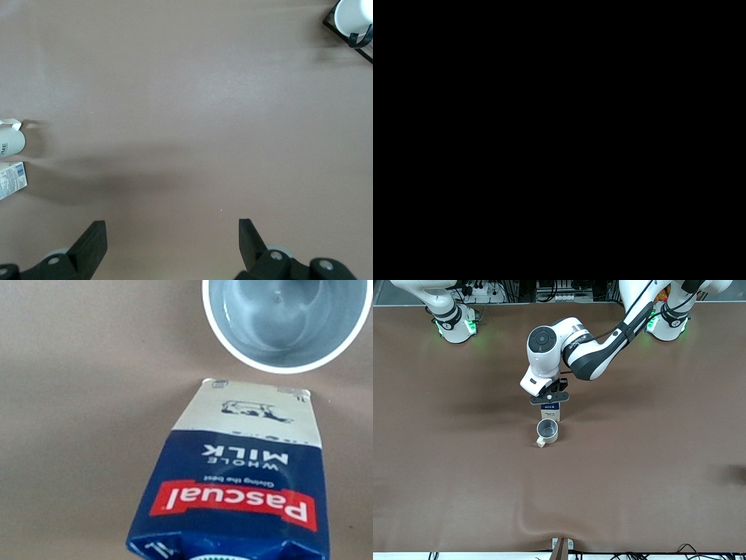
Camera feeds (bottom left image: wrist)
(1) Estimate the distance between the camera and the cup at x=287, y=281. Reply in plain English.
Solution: The distance between the lens and the cup at x=287, y=281 is 29.9 cm.
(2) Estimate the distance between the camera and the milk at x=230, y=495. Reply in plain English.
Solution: The distance between the lens and the milk at x=230, y=495 is 15.2 cm.
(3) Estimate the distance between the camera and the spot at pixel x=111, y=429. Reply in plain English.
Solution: The distance between the lens and the spot at pixel x=111, y=429 is 34.1 cm.
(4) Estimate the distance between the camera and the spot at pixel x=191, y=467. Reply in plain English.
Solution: The distance between the lens and the spot at pixel x=191, y=467 is 17.1 cm.
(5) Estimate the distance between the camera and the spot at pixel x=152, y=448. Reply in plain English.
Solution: The distance between the lens and the spot at pixel x=152, y=448 is 33.9 cm.
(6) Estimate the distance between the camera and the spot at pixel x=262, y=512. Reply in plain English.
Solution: The distance between the lens and the spot at pixel x=262, y=512 is 14.4 cm.
